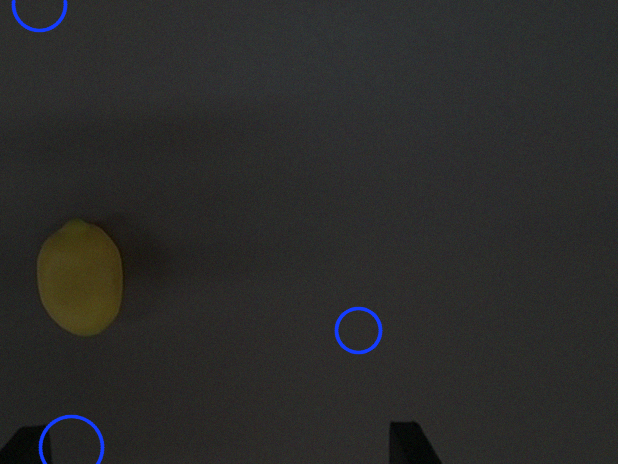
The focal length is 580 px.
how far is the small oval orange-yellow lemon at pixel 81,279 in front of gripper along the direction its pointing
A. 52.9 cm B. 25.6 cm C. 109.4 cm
B
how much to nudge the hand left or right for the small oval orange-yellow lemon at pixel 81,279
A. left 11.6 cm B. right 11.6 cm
A
